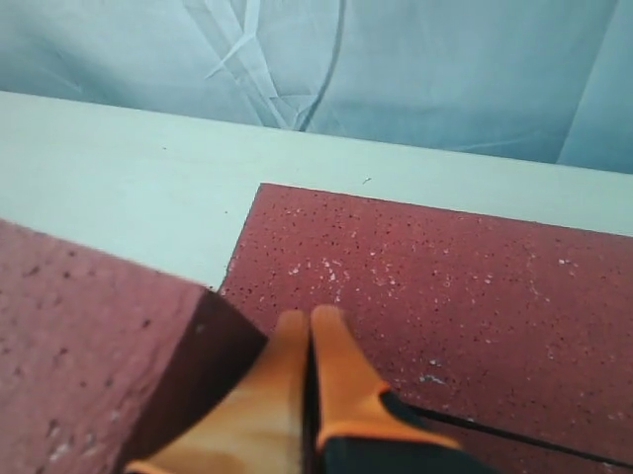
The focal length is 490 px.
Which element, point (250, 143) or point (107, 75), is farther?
point (107, 75)

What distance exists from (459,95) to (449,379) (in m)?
0.211

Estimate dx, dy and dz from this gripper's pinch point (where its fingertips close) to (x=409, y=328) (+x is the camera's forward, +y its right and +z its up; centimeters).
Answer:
(14.5, 5.2, -2.9)

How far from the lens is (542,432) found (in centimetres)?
23.0

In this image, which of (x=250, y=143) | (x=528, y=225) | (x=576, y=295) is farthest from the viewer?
(x=250, y=143)

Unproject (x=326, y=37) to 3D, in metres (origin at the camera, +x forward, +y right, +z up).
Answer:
(0.360, 0.009, 0.132)

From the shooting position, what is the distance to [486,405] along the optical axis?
23.9 centimetres

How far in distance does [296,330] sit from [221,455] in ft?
0.138

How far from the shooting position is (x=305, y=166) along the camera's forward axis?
39.7 centimetres

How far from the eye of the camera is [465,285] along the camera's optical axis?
272 millimetres

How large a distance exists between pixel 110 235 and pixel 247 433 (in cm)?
35.9

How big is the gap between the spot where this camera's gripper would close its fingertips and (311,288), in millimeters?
168

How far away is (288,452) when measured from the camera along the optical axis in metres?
0.062

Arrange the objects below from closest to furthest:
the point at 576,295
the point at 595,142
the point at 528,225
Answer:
the point at 576,295, the point at 528,225, the point at 595,142

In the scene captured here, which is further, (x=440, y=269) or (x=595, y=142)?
(x=595, y=142)

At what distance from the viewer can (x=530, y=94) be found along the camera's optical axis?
34.1cm

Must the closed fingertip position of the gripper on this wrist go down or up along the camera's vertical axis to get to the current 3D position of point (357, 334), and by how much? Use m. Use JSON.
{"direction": "down", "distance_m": 0.033}

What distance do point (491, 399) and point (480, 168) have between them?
0.603 feet

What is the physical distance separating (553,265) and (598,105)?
0.131 m

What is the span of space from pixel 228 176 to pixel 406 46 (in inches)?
6.76

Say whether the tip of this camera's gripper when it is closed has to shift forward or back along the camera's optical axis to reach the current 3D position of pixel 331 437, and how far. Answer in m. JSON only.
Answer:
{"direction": "back", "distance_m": 0.053}

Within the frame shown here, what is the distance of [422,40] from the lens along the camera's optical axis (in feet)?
1.096

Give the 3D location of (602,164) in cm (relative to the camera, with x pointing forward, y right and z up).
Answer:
(37.0, 21.6, 3.9)

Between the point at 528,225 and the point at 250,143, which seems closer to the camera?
the point at 528,225

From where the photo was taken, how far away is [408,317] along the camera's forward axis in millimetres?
269

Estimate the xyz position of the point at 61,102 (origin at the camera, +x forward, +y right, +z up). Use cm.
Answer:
(48.7, -25.0, 11.3)

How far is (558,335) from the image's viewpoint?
0.251 meters
